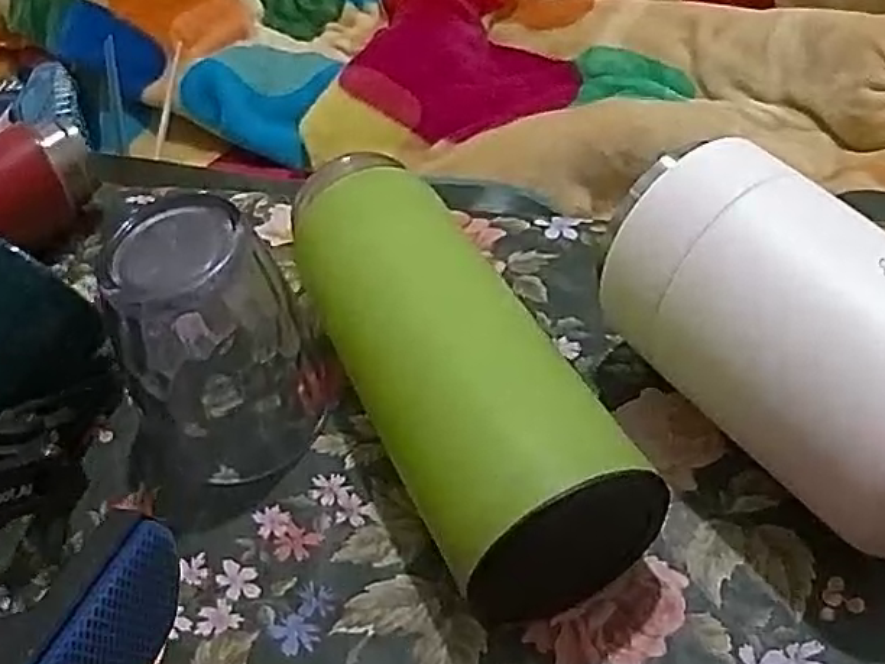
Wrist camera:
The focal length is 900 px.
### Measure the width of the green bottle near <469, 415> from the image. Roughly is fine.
I'd put it at 6 centimeters.

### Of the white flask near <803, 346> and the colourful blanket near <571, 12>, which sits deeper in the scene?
My answer is the colourful blanket.

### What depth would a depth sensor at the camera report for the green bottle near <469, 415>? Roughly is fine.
The depth is 24 centimeters.

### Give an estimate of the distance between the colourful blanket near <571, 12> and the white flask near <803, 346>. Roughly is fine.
That's roughly 51 centimeters.

